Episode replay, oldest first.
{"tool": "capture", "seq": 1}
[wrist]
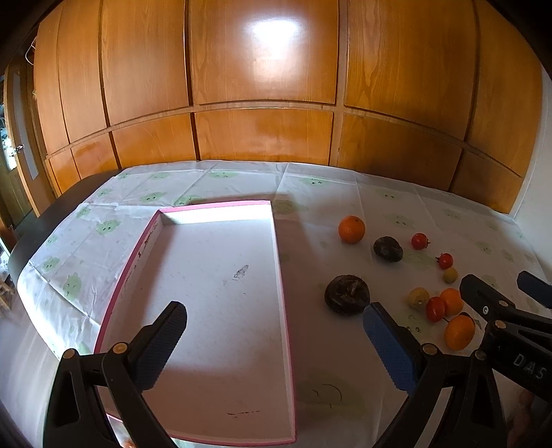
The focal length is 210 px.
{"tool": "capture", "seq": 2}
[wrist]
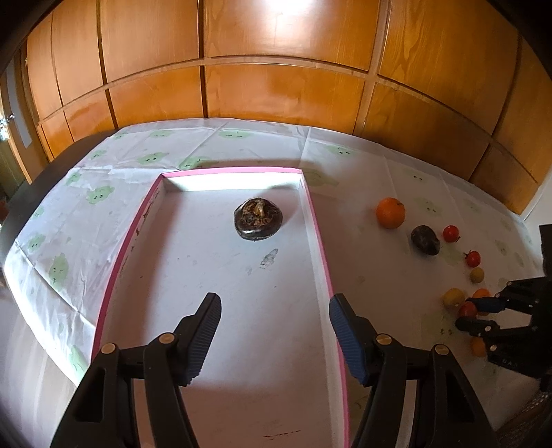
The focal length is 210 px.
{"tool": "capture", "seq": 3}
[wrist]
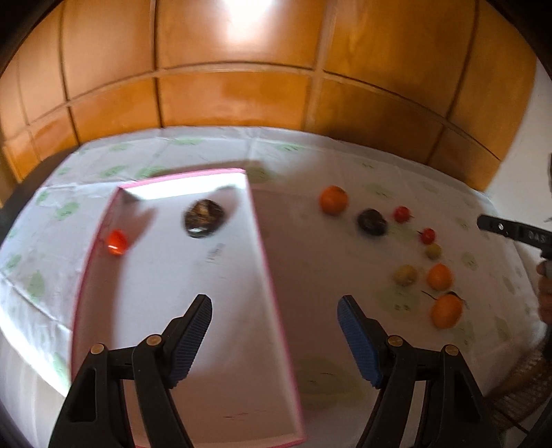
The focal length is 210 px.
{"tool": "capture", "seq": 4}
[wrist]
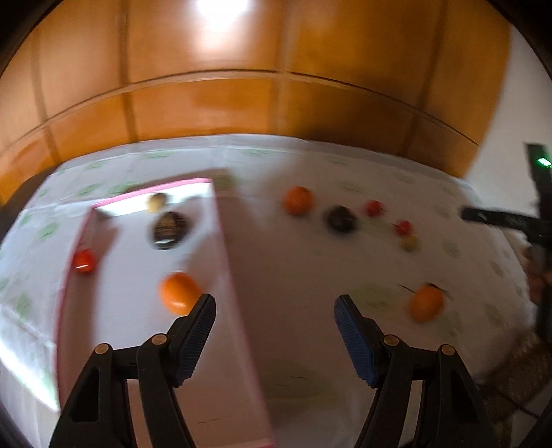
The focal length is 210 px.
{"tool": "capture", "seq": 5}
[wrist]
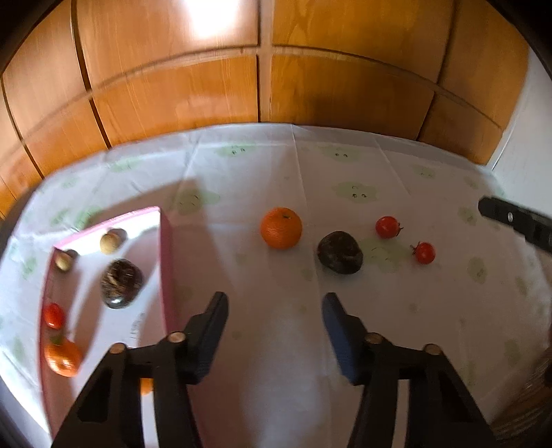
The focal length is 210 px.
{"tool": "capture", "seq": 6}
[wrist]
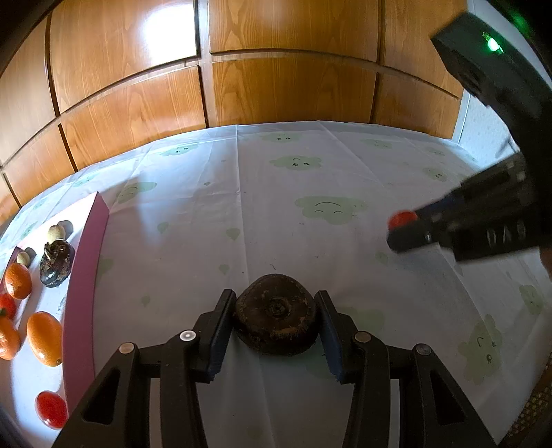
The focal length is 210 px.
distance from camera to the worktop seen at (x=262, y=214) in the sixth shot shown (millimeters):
182
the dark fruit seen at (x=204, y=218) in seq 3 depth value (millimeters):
211
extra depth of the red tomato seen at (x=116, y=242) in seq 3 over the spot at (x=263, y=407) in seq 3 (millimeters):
58
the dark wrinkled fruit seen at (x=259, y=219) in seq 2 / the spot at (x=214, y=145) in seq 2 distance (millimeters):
226
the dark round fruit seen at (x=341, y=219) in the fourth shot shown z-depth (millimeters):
260
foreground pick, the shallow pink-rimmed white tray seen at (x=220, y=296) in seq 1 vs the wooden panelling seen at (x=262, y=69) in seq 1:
shallow pink-rimmed white tray
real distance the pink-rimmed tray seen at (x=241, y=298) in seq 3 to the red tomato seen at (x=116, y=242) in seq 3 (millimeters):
152
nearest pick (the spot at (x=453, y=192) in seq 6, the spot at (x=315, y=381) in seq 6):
spot at (x=315, y=381) in seq 6
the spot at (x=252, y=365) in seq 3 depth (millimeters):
149
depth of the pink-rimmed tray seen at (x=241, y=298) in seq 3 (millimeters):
186
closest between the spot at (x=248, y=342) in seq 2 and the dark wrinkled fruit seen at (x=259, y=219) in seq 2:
spot at (x=248, y=342) in seq 2
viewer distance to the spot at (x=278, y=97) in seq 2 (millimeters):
400
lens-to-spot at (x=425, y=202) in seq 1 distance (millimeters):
401
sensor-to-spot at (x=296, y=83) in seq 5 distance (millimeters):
312
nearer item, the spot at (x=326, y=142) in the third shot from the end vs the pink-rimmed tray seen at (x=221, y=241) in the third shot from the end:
pink-rimmed tray seen at (x=221, y=241) in the third shot from the end
